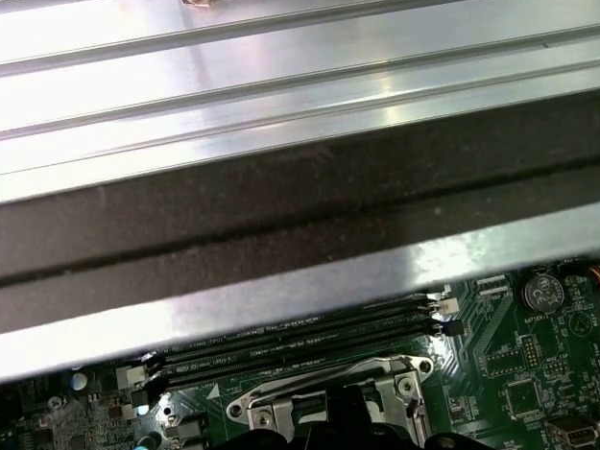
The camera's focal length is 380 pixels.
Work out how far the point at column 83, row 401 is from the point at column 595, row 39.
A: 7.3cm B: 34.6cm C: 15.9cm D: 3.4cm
B
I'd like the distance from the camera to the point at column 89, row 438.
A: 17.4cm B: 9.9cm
A
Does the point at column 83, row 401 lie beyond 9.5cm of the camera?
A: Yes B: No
A
